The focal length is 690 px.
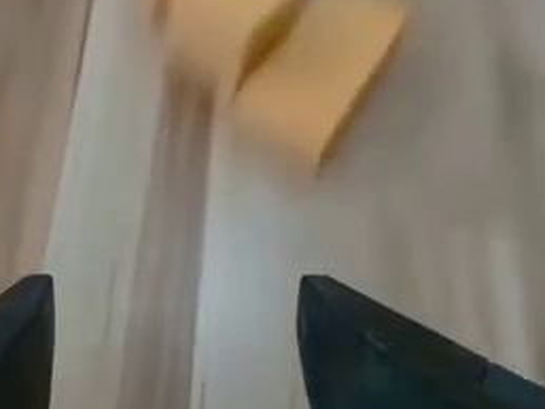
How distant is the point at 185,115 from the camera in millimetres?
215

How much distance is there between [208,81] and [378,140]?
5.5cm

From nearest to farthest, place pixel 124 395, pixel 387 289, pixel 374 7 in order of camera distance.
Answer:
1. pixel 124 395
2. pixel 387 289
3. pixel 374 7

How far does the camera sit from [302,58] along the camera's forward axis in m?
0.211

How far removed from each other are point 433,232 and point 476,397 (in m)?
0.139

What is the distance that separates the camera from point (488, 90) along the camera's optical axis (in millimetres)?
236

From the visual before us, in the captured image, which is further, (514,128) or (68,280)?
(514,128)

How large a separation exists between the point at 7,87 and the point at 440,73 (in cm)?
13.9

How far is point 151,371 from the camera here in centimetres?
17.7

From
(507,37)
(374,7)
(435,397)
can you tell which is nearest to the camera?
(435,397)

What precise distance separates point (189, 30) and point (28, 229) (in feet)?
0.251

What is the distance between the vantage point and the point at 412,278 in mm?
202

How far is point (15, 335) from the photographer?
0.077 metres

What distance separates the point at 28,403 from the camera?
8.1cm

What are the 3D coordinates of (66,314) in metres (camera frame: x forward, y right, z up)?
(0.180, -0.055, -0.030)

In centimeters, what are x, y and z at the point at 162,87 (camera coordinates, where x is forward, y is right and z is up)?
(21.8, -3.6, 3.7)

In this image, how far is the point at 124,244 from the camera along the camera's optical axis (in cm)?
19.2

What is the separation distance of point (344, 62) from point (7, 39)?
0.360ft

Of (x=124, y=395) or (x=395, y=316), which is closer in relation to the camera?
(x=395, y=316)

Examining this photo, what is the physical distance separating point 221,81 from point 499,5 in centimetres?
10.4

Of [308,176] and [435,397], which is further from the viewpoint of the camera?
[308,176]

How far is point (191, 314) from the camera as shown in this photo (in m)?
0.186

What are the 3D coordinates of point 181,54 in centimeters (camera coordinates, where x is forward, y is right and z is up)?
(21.4, -2.9, 4.7)
